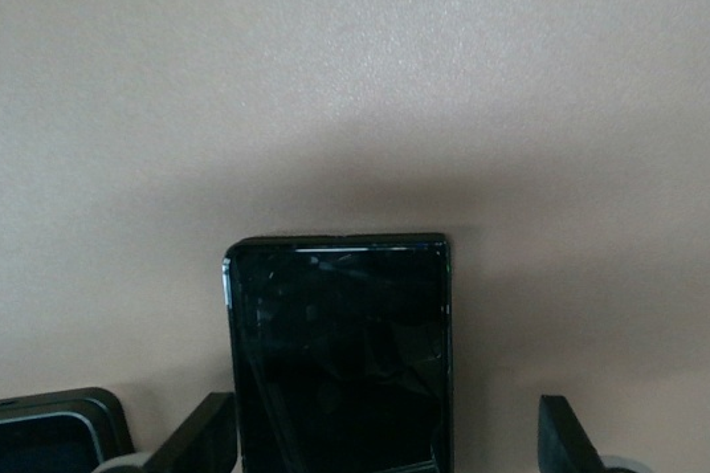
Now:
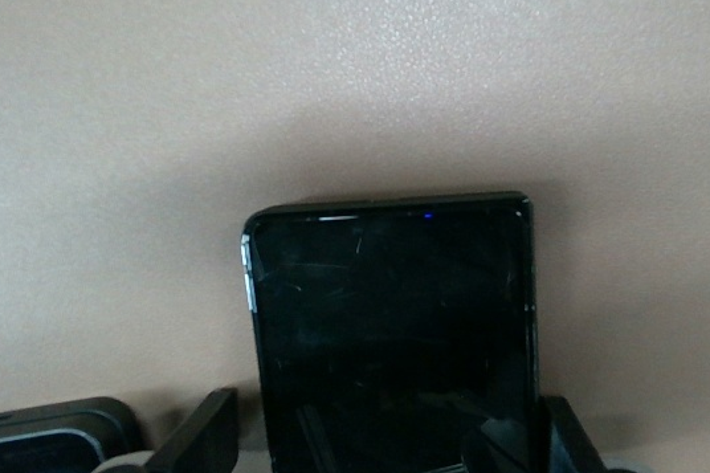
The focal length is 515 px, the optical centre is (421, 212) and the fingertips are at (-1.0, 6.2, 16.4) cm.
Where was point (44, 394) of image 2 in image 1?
[45, 383]
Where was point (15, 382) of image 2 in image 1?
[21, 373]
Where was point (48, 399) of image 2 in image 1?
[49, 388]
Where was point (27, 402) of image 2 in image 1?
[30, 390]
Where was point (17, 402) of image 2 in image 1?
[22, 390]
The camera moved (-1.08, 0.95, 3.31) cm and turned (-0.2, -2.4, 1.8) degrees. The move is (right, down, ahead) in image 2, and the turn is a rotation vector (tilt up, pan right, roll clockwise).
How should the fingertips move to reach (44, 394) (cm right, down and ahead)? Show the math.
Same point in image 1: (45, 383)
Lens distortion: small
Corrected for the turn = (45, 383) rotated by (0.2, 2.4, -1.8) degrees = (83, 387)
Shift in x = 83 − 44 = 39 px
Pixels from centre = 83 − 421 = -338 px
Depth = (focal length × move right − pixels from centre × move ahead) ÷ shift = (515 × (-1.08) − (-338) × 3.31) ÷ 39 = (-556.2 − (-1118.78)) ÷ 39 = 562.58 ÷ 39 = 14.4 cm
Right of the camera = (x − centre x) × depth ÷ focal length = (44 − 421) × 14.4 ÷ 515 = -10.5 cm
Down from the camera = (y − centre y) × depth ÷ focal length = (394 − 212) × 14.4 ÷ 515 = 5.1 cm
Offset = (right, down, depth) − fingertips = (-10.5, 5.1, 14.4) − (-1.0, 6.2, 16.4) = (-9.5, -1.1, -2.0) cm
Between the fingers? no
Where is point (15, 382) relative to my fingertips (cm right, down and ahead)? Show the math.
Same point in image 1: (21, 373)
Lens distortion: small
Corrected for the turn = (21, 373) rotated by (0.2, 2.4, -1.8) degrees = (60, 378)
Shift in x = 60 − 15 = 45 px
Pixels from centre = 60 − 421 = -361 px
Depth = (focal length × move right − pixels from centre × move ahead) ÷ shift = (515 × (-1.08) − (-361) × 3.31) ÷ 45 = (-556.2 − (-1194.91)) ÷ 45 = 638.71 ÷ 45 = 14.2 cm
Right of the camera = (x − centre x) × depth ÷ focal length = (15 − 421) × 14.2 ÷ 515 = -11.2 cm
Down from the camera = (y − centre y) × depth ÷ focal length = (382 − 212) × 14.2 ÷ 515 = 4.7 cm
Offset = (right, down, depth) − fingertips = (-11.2, 4.7, 14.2) − (-1.0, 6.2, 16.4) = (-10.2, -1.5, -2.2) cm
Between the fingers? no
